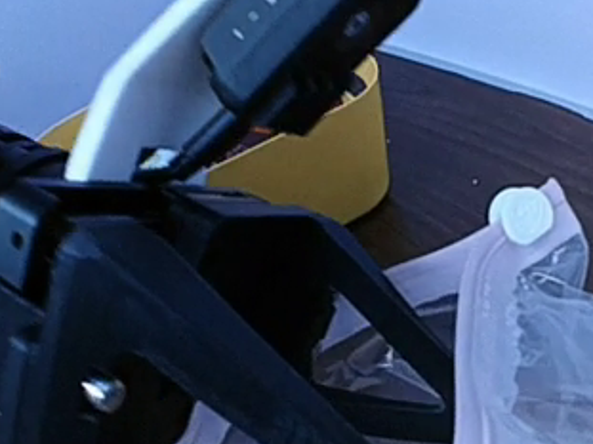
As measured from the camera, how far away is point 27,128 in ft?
2.704

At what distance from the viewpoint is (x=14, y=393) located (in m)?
0.109

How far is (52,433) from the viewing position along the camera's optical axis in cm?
10.6

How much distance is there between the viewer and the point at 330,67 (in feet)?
0.486

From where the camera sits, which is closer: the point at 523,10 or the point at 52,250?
the point at 52,250

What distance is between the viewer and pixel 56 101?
83.6 cm

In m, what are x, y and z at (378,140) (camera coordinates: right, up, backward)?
(0.062, 0.063, -0.492)

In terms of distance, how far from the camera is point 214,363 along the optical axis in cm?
10.2

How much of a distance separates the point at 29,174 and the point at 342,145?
1.080 ft

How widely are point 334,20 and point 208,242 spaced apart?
57 millimetres

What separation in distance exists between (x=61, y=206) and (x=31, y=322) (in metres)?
0.023

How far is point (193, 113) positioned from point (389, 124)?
1.629 ft

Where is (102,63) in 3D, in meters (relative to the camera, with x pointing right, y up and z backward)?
(-0.272, 0.219, -0.856)

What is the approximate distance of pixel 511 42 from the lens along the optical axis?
625 millimetres

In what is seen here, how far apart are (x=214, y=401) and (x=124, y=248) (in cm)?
2.9

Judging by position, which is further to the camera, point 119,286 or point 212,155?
point 212,155

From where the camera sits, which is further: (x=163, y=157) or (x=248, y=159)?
(x=248, y=159)

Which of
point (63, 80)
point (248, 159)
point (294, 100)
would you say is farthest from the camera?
point (63, 80)

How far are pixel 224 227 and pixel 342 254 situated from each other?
0.151 ft

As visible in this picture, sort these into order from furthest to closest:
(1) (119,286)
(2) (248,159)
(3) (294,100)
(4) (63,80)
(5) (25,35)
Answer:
(4) (63,80)
(5) (25,35)
(2) (248,159)
(3) (294,100)
(1) (119,286)

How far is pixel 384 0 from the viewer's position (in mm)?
138

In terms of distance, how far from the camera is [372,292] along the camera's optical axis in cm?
18.1

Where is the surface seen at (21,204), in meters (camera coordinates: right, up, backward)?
(-0.053, 0.004, -0.118)
